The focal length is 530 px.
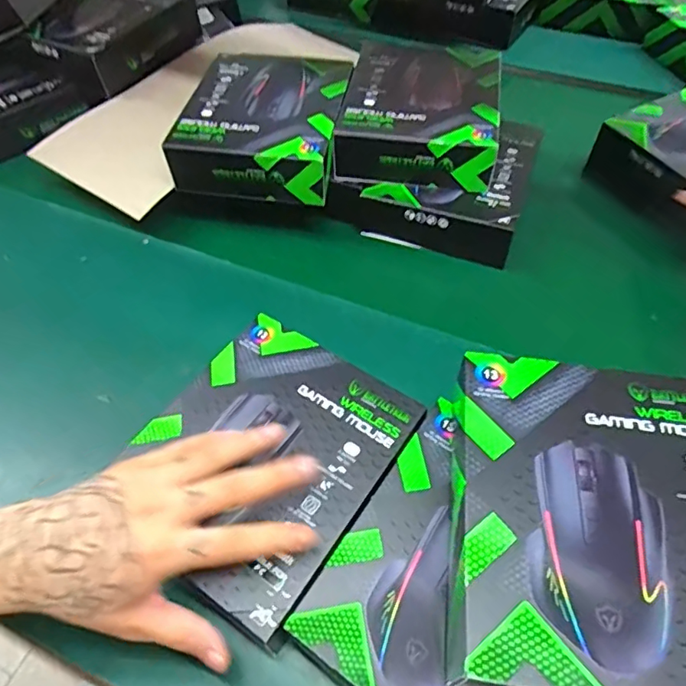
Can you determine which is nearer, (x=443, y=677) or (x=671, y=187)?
(x=443, y=677)

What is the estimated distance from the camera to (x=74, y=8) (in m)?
0.730

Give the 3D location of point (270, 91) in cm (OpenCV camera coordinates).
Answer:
(-7.6, -26.4, 55.5)

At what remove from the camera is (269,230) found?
564 millimetres

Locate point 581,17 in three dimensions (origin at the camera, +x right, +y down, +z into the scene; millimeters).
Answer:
(358, -488, 793)

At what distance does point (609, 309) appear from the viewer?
1.694 feet

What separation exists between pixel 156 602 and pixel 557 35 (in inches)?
34.92

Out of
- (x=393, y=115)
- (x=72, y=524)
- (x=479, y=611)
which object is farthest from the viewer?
(x=393, y=115)

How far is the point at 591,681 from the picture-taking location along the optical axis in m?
0.237

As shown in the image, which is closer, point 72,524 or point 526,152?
point 72,524

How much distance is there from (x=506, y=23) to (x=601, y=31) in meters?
0.150

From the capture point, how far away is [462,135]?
1.640ft

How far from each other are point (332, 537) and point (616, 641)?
0.158 metres

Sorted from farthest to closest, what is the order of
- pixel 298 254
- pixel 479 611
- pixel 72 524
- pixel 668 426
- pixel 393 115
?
1. pixel 298 254
2. pixel 393 115
3. pixel 668 426
4. pixel 72 524
5. pixel 479 611

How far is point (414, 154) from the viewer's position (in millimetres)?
513

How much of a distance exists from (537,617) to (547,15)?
2.839 ft

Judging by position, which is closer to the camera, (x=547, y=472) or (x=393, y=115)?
(x=547, y=472)

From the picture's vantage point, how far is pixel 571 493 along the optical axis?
0.944 feet

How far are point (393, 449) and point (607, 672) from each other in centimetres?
16.7

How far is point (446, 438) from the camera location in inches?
14.40

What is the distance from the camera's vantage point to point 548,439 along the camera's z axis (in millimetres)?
307

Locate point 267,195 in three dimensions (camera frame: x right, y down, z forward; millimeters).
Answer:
(-75, -146, 524)

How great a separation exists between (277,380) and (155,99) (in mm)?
471
